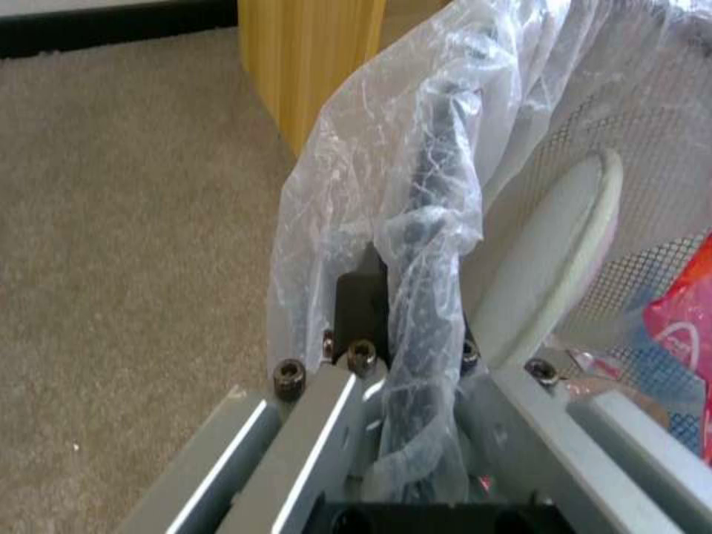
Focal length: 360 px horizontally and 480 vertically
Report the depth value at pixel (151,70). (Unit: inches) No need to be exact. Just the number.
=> 28
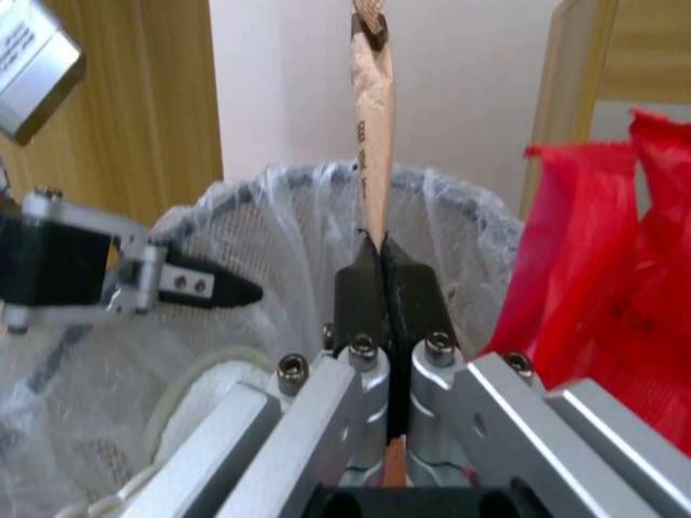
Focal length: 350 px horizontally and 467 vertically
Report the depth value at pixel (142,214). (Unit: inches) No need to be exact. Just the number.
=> 23
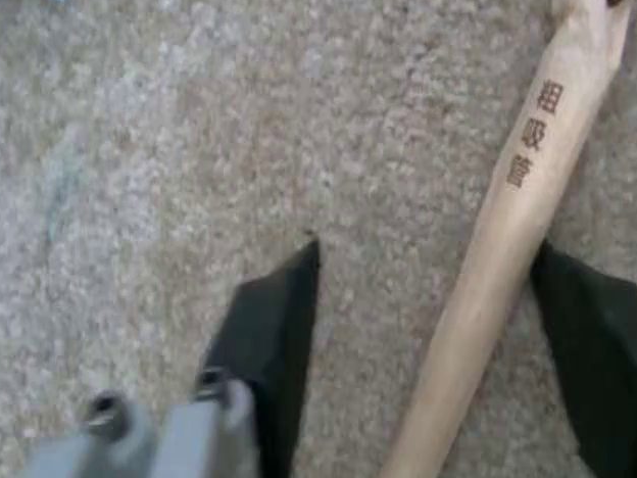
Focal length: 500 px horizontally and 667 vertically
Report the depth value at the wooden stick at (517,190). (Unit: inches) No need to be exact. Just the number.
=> 5
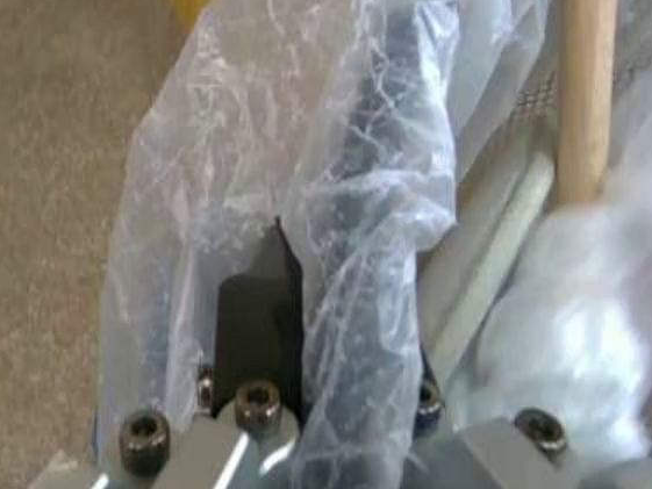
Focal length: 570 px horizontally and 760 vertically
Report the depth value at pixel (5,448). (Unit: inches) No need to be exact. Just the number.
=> 13
